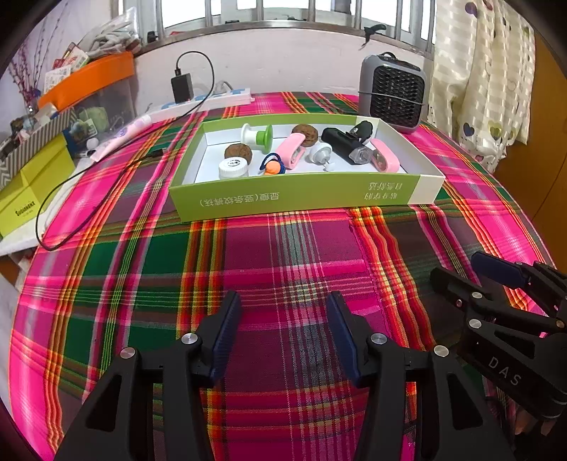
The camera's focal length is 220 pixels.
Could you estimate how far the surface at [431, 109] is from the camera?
519 mm.
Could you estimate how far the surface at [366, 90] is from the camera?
262 mm.
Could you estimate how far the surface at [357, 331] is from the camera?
79 mm.
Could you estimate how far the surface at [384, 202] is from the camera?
174 mm.
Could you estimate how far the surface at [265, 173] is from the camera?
182 mm.
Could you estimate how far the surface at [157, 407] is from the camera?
82 mm.
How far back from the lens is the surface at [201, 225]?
164 mm.
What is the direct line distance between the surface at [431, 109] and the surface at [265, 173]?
737 mm.
